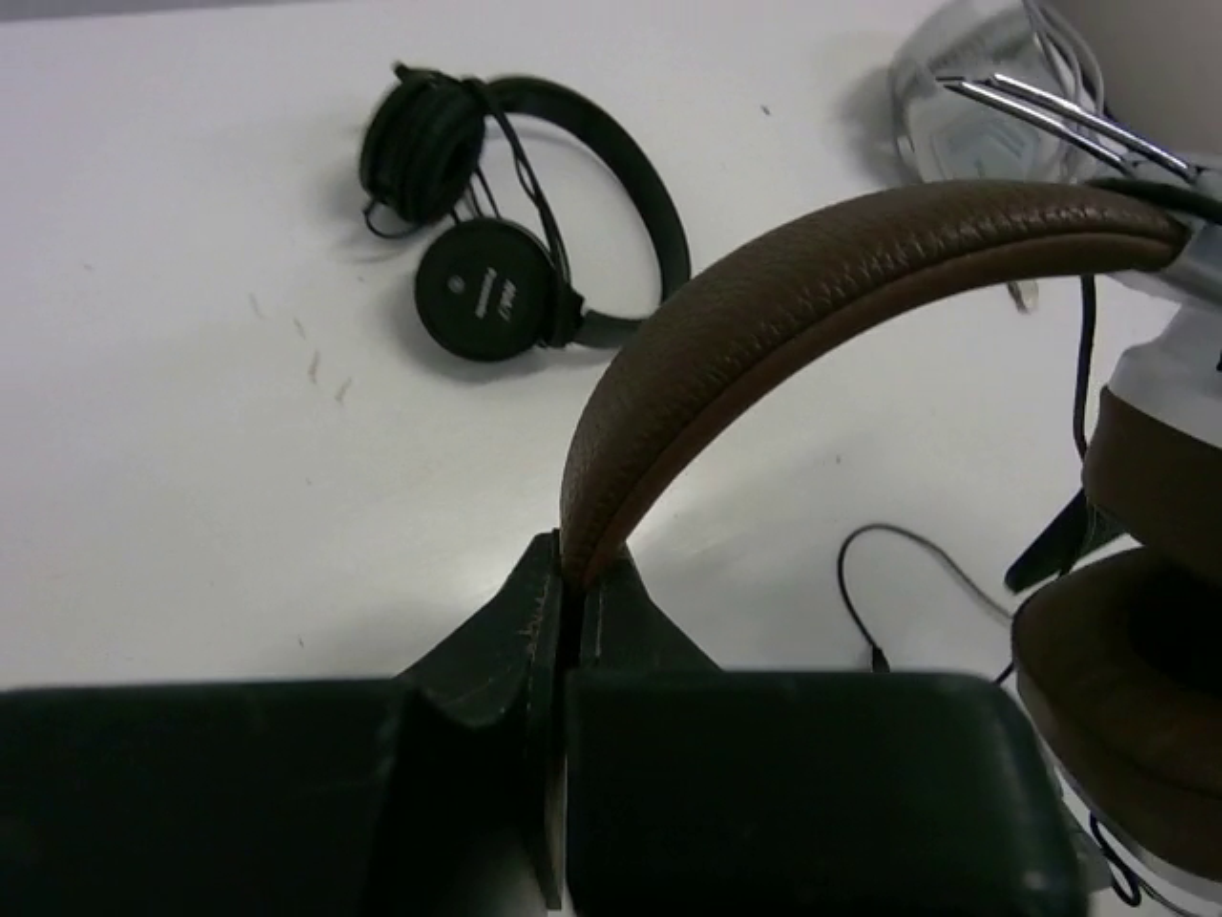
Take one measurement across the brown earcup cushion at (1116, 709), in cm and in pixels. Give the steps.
Actual size ~ 5.6 cm
Edges: (1116, 556), (1116, 824)
Size in the image = 824 - 556 = 268 px
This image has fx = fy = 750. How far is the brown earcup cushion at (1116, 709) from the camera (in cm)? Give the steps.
Depth = focal length * actual size / size in the image = 750 * 5.6 / 268 = 15.7 cm
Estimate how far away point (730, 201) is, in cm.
48.2
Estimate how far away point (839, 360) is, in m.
0.468
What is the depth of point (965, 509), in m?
0.461
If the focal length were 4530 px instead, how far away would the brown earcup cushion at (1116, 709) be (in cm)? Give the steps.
Depth = focal length * actual size / size in the image = 4530 * 5.6 / 268 = 94.7 cm
